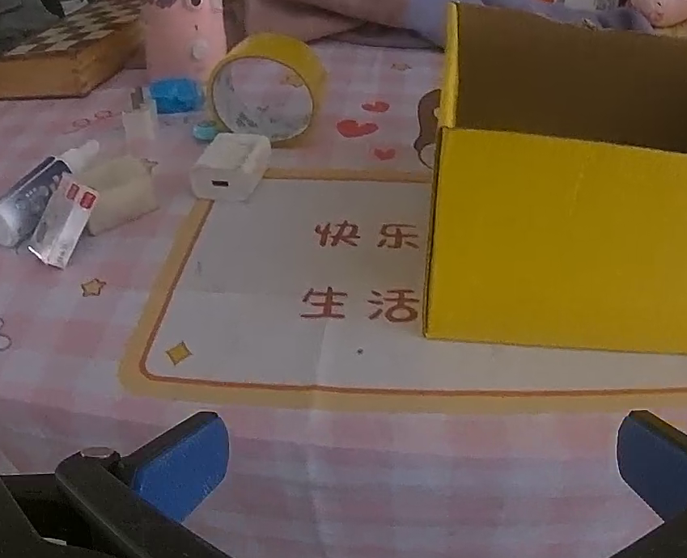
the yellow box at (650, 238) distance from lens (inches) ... 9
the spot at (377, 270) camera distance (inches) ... 14
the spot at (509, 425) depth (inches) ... 10
